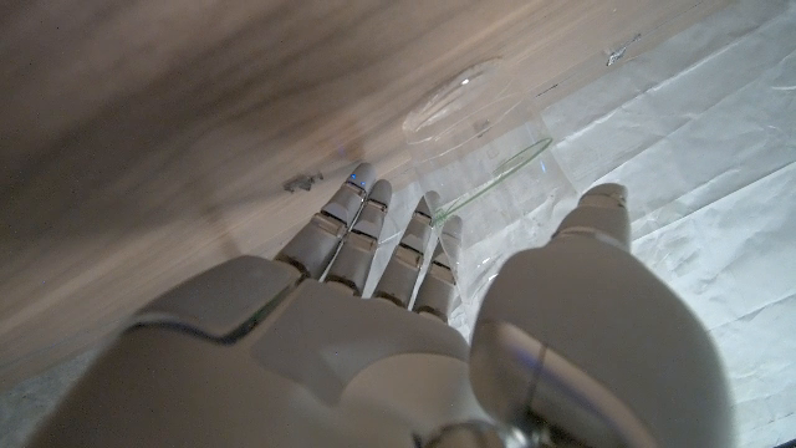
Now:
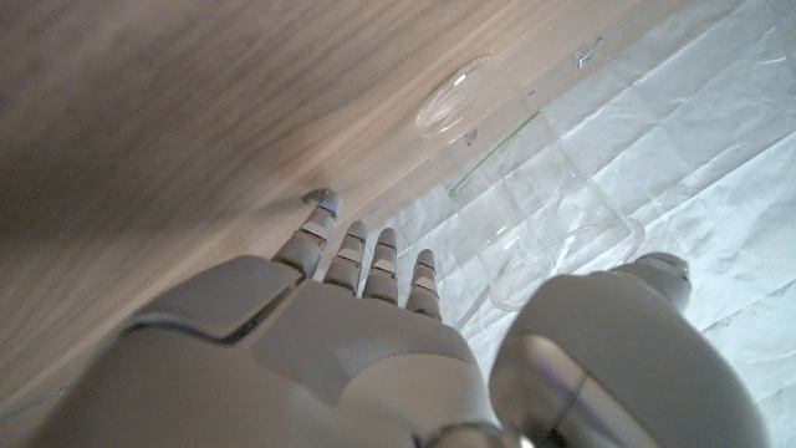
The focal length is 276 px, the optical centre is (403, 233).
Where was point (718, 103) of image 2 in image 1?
[726, 124]
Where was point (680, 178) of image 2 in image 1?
[677, 196]
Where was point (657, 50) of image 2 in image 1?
[677, 58]
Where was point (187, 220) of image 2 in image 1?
[108, 213]
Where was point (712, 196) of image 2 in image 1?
[704, 217]
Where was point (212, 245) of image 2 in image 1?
[159, 236]
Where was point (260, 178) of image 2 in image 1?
[226, 162]
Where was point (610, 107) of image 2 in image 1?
[620, 113]
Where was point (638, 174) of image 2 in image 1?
[637, 187]
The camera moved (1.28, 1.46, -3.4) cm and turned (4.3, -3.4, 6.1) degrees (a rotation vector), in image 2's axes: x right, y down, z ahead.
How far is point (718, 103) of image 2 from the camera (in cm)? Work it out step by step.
Same point in image 1: (726, 124)
Lens distortion: small, but non-square pixels can throw off triangulation
Depth by eye ≈ 55.8 cm
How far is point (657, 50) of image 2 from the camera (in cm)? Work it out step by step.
Same point in image 1: (677, 58)
Lens distortion: small, but non-square pixels can throw off triangulation
Depth by eye ≈ 57.2 cm
